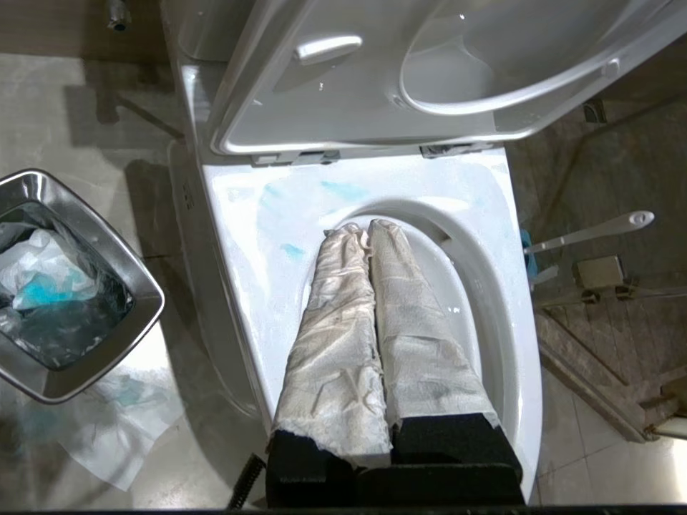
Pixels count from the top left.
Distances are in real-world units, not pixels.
distance from point column 252, row 454 to point column 94, row 40 is roughly 76 centimetres
Relative to the camera, point column 182, row 341 sits at a depth of 80 centimetres.
The estimated distance from point column 182, row 341 to point column 94, row 93 is 47 centimetres.
Relative to the camera, point column 94, row 40 sits at a depth of 76 centimetres.
The distance between the lens and point column 164, row 174 is 84 centimetres.
Measured from the camera, the farther of point column 252, row 454 and point column 564, row 312 is point column 564, row 312.
